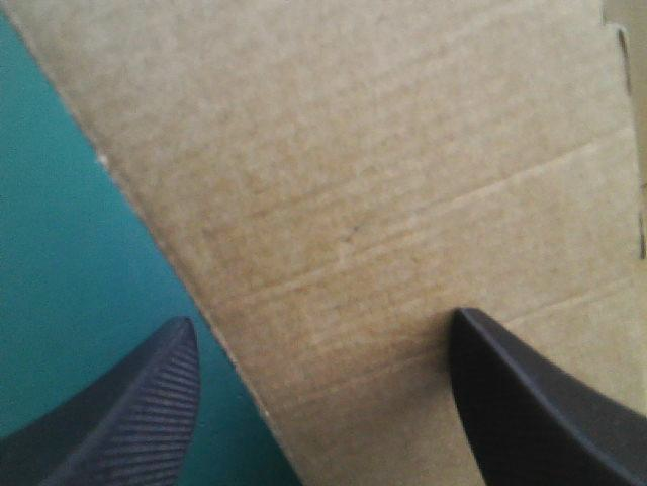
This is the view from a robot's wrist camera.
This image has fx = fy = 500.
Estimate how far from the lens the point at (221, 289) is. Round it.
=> Approximately 11 centimeters.
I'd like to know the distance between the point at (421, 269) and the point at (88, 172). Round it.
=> My estimate is 31 centimeters.
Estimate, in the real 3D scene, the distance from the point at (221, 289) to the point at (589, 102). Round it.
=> approx 8 centimeters
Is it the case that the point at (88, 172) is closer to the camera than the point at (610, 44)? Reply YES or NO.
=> NO
